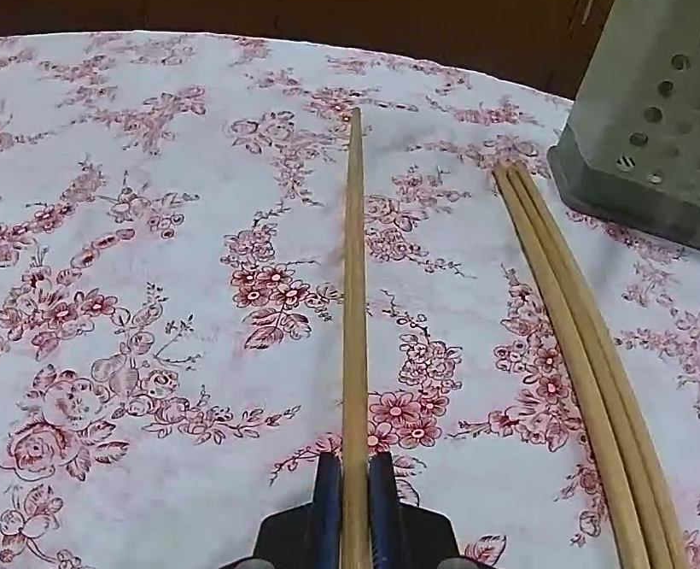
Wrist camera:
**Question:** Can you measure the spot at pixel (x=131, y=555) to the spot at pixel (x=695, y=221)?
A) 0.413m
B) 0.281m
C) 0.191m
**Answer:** B

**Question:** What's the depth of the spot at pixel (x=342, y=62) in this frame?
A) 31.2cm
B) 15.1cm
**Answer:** A

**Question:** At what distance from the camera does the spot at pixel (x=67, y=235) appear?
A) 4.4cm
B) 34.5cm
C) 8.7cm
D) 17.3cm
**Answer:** D

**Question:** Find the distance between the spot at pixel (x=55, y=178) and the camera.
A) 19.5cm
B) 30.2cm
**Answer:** A

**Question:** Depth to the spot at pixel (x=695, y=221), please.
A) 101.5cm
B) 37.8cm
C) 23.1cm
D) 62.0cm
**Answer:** C

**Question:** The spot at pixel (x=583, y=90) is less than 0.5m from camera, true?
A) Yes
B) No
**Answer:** A

